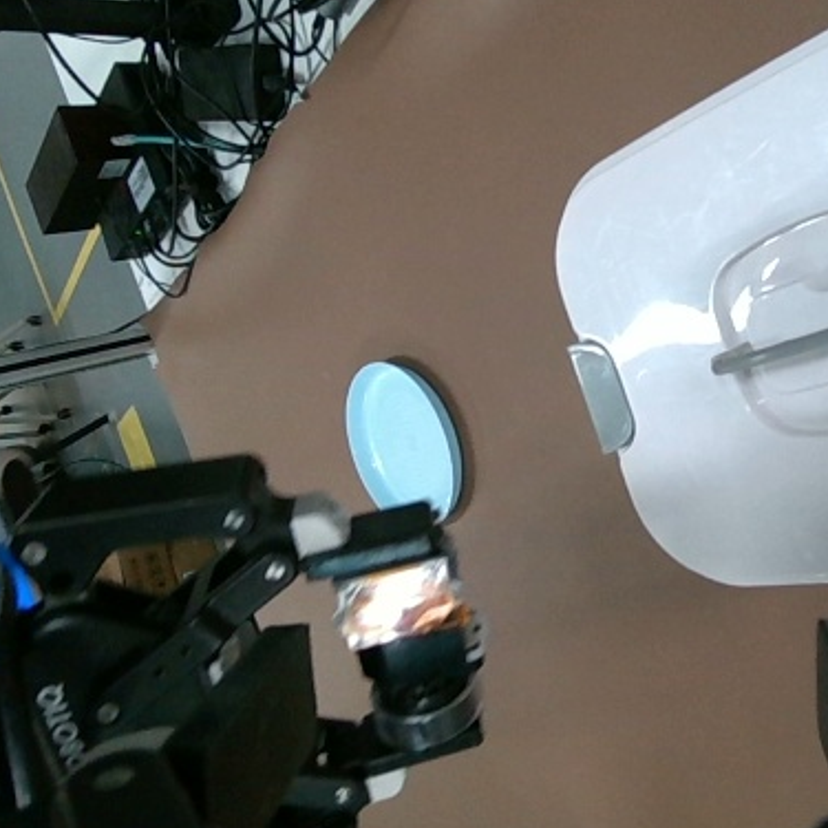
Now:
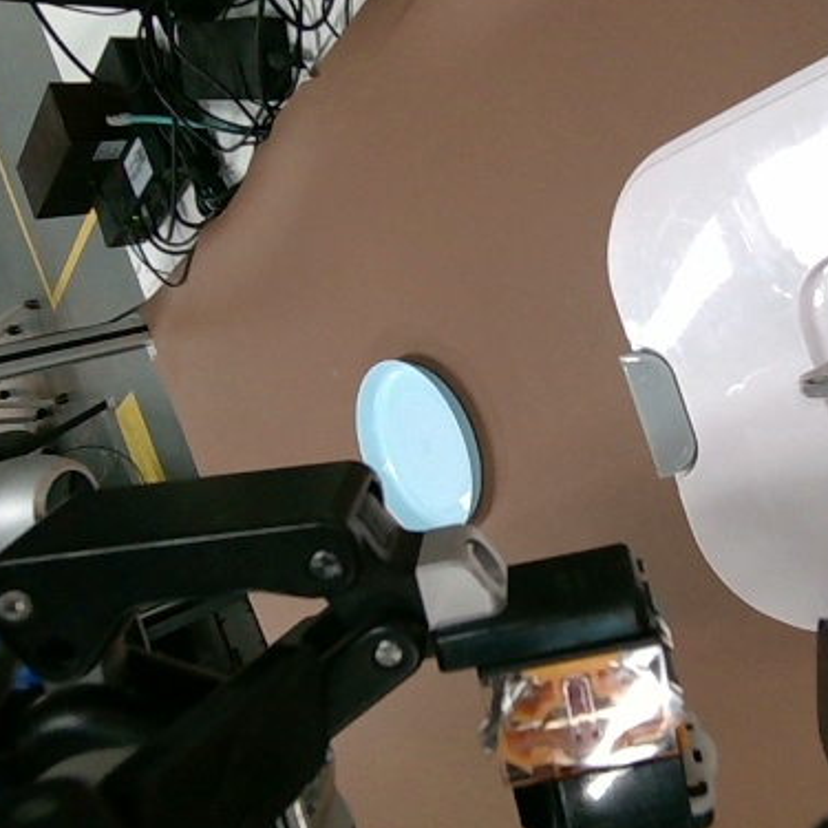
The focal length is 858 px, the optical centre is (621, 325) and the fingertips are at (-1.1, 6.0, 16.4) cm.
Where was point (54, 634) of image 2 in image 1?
[60, 569]
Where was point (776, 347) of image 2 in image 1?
[696, 334]
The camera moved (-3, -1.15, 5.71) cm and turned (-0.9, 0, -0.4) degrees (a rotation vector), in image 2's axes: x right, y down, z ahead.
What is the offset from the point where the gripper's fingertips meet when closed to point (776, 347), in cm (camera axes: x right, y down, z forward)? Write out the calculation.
Same point in image 1: (696, 334)
Lens distortion: small
Corrected for the turn = (696, 334) rotated by (0.9, 0, 0.4) degrees = (696, 321)
Parallax in x = 696 − 776 = -80 px
Pixels from centre = 696 − 621 = 75 px
Depth = (focal length × move right − pixels from centre × move ahead) / parallax = (858 × (-3) − 75 × 5.71) / (-80) = (-2574 − 428.25) / (-80) = -3002.25 / (-80) = 37.5 cm
Right of the camera = (x − centre x) × depth / focal length = (776 − 621) × 37.5 / 858 = 6.8 cm
Down from the camera = (y − centre y) × depth / focal length = (347 − 325) × 37.5 / 858 = 1.0 cm
From the fingertips = (right, down, depth) − fingertips = (6.8, 1.0, 37.5) − (-1.1, 6.0, 16.4) = (7.9, -5.0, 21.1) cm
Would closing now pinch that exact spot? no
